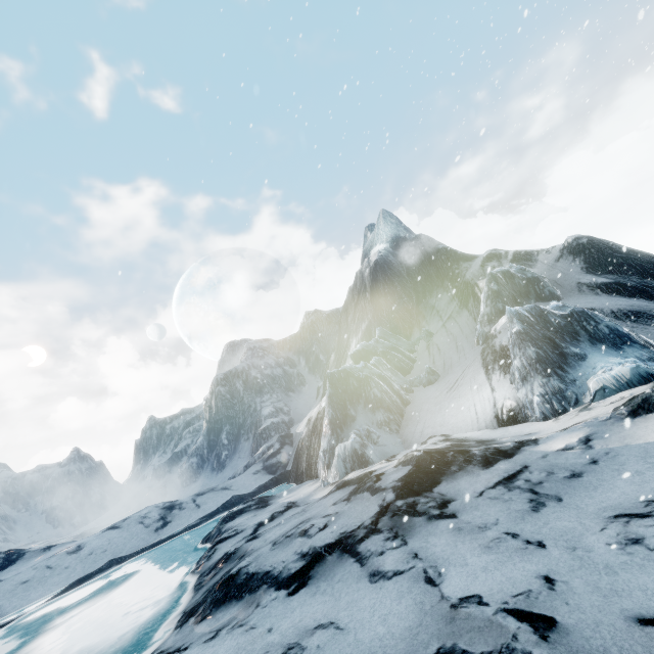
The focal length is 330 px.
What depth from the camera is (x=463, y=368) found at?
2464 centimetres

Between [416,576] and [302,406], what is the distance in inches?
2284

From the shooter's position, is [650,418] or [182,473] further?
[182,473]

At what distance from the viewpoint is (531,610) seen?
14.8 ft

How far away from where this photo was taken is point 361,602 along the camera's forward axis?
21.4 feet

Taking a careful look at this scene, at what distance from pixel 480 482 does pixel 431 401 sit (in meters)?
14.5

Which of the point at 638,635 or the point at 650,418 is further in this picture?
the point at 650,418

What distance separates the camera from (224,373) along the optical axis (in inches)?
2936

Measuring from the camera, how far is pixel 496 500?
8328 mm

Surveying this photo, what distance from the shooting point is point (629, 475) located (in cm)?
743

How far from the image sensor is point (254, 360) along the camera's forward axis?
259 ft

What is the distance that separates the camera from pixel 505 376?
19.4 m

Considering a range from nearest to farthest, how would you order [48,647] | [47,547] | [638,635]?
[638,635], [48,647], [47,547]

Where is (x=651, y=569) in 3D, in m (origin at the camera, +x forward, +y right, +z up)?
(4.58, 4.55, -3.40)

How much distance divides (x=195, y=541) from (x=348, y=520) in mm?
19006

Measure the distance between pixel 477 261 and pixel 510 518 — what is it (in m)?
36.4

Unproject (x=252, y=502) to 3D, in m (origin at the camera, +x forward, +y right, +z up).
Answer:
(23.22, -5.26, -12.44)

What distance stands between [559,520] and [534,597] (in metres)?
2.52

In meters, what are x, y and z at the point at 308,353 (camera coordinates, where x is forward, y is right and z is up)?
(79.00, -4.57, -6.30)

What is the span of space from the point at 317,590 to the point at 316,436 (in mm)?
19677

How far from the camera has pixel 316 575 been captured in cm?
820

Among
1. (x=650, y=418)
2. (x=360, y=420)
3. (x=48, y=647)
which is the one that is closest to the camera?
(x=650, y=418)

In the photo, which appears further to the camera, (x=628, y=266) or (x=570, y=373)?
(x=628, y=266)
